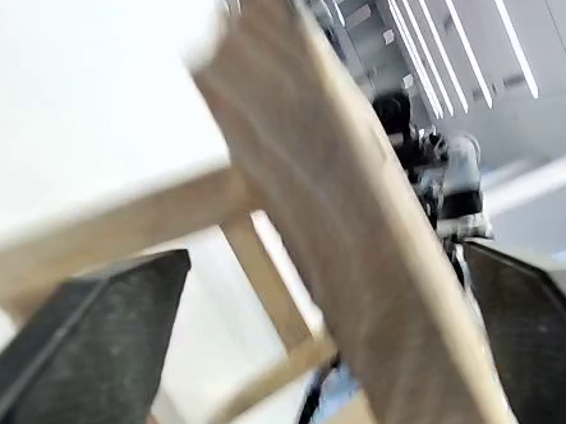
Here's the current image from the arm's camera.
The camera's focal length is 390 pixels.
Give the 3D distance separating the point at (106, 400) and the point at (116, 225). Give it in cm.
In the real scene, the point at (106, 400) and the point at (116, 225) are separated by 8.2 centimeters, point to point.

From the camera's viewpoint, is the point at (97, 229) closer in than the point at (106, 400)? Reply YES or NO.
NO

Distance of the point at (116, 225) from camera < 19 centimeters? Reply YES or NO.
YES

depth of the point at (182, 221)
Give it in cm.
In camera coordinates, the point at (182, 221) has a depth of 13.3 centimeters.

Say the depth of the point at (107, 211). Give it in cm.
As far as I can tell, the point at (107, 211) is 13.5 centimeters from the camera.

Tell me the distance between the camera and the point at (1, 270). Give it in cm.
The point at (1, 270) appears at a camera distance of 13.9 centimeters.

